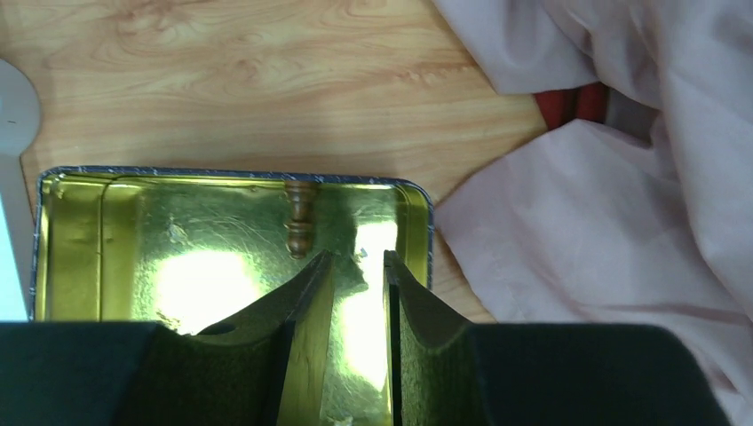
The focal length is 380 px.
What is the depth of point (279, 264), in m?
0.22
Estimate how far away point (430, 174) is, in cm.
22.9
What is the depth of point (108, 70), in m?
0.21
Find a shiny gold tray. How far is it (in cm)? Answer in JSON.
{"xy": [71, 222], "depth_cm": 17.7}
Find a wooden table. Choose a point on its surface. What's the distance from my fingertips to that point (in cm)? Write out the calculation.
Where the fingertips would meet: at (357, 261), depth: about 14.9 cm
Wooden table: at (222, 71), depth: about 21.3 cm
Ahead = object depth - fingertip depth = 21.3 - 14.9 = 6.4 cm
Right of the fingertips: about -7.8 cm
Down from the fingertips: about -9.8 cm
Straight-line distance = sqrt(ahead^2 + right^2 + down^2) = sqrt(6.4^2 + (-7.8)^2 + (-9.8)^2) = 14.1 cm
